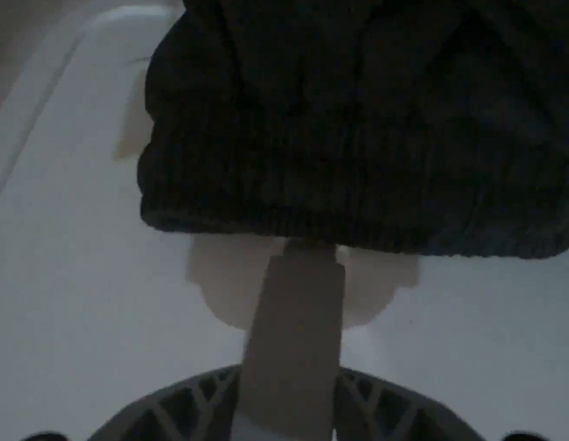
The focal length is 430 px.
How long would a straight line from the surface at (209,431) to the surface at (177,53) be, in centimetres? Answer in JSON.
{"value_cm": 11.7}

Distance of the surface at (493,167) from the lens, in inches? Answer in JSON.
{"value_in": 4.8}

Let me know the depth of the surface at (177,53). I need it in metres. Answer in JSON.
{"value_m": 0.141}

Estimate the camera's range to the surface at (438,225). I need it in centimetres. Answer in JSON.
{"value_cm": 12.8}

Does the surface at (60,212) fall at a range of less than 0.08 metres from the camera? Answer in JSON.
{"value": false}

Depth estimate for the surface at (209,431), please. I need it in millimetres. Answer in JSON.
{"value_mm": 84}

